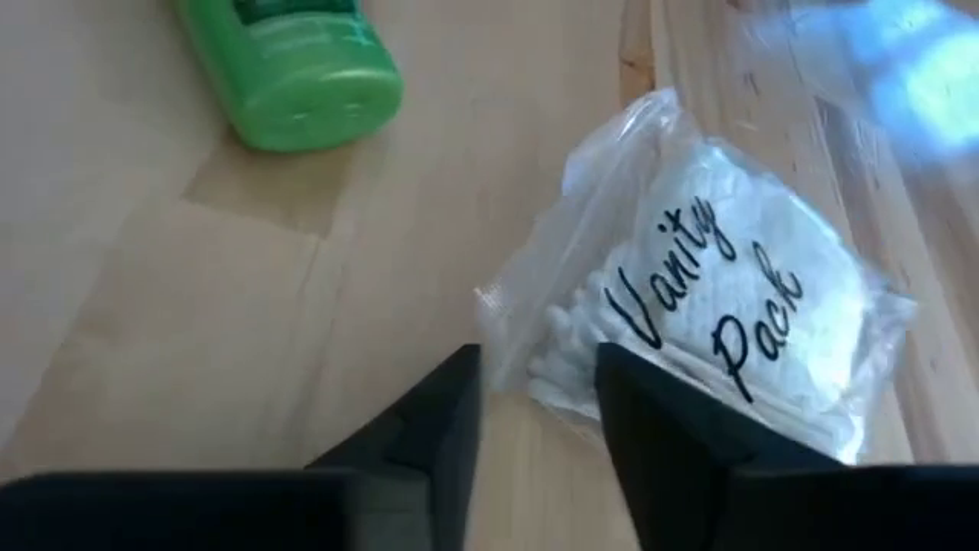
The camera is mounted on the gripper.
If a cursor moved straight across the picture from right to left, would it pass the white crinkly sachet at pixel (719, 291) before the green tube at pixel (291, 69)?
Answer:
yes
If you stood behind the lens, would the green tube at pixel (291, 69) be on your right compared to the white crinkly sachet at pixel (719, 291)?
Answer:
no
